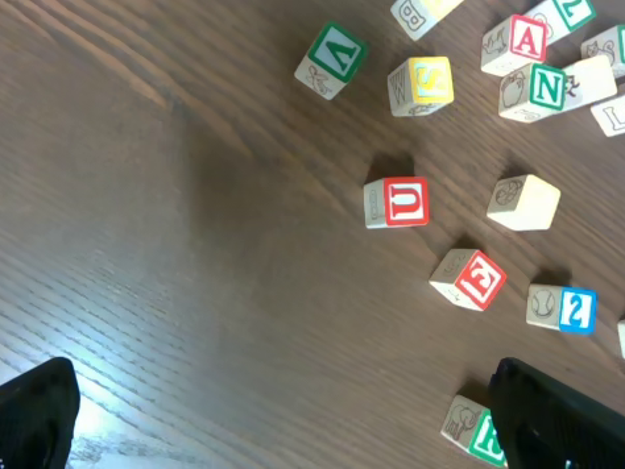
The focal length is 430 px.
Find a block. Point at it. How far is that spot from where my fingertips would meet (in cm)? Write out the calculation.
Where the fingertips would meet: pixel (275, 384), depth: about 9.5 cm
Block: pixel (331, 62), depth: about 26.1 cm
Ahead = object depth - fingertip depth = 26.1 - 9.5 = 16.6 cm
Right of the fingertips: about 3.3 cm
Down from the fingertips: about -13.8 cm
Straight-line distance = sqrt(ahead^2 + right^2 + down^2) = sqrt(16.6^2 + 3.3^2 + (-13.8)^2) = 21.8 cm
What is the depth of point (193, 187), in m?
0.270
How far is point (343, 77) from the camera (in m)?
0.263
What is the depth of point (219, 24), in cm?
27.9
